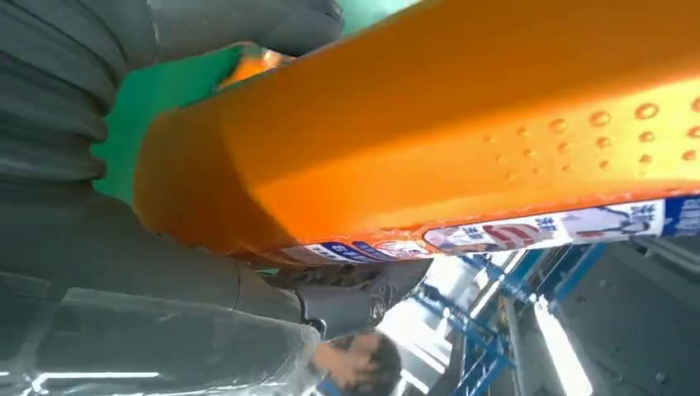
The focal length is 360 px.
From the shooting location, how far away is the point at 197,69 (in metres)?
0.320

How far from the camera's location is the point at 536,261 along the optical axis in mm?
5555
